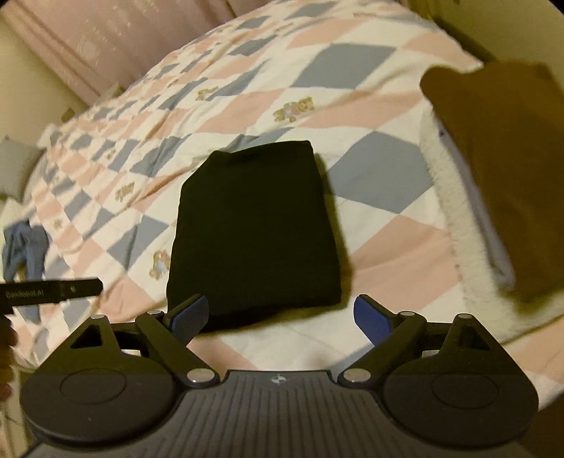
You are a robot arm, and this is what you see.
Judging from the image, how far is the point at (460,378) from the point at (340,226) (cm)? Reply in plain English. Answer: roughly 28.6 centimeters
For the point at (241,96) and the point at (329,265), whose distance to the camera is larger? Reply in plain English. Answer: The point at (241,96) is deeper.
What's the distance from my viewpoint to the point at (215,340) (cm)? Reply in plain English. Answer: I'd estimate 31.7 centimeters.
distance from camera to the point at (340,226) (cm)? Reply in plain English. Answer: Looks like 32.7 centimeters.
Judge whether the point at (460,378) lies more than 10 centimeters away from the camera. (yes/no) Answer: no
